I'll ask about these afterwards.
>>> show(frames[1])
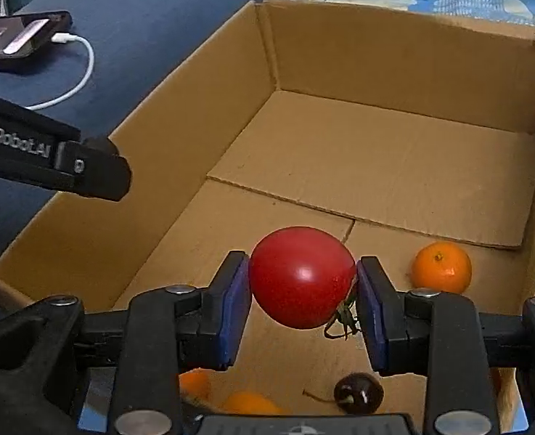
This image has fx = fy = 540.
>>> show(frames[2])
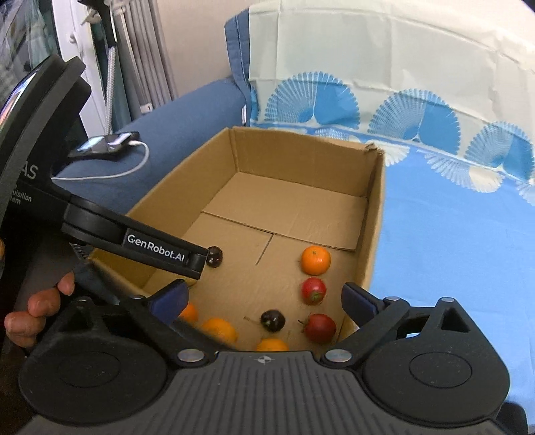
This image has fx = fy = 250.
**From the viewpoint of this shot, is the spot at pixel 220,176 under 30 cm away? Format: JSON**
{"estimate": false}

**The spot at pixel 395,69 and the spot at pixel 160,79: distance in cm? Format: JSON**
{"estimate_cm": 90.8}

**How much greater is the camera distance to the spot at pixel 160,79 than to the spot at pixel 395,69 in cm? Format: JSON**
{"estimate_cm": 39.4}

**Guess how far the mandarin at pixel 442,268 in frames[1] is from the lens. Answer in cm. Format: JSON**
{"estimate_cm": 32.9}

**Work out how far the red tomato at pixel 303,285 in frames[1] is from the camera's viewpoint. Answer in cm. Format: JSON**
{"estimate_cm": 13.4}

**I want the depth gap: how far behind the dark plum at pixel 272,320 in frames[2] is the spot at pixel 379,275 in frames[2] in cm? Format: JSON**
{"estimate_cm": 7.6}

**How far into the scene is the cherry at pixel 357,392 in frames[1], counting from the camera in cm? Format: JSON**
{"estimate_cm": 29.3}

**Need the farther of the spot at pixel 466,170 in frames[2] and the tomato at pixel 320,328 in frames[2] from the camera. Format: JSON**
{"estimate": "spot at pixel 466,170 in frames[2]"}

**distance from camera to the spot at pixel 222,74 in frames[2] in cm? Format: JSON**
{"estimate_cm": 87.7}

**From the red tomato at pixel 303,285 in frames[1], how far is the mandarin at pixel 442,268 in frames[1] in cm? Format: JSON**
{"estimate_cm": 22.0}

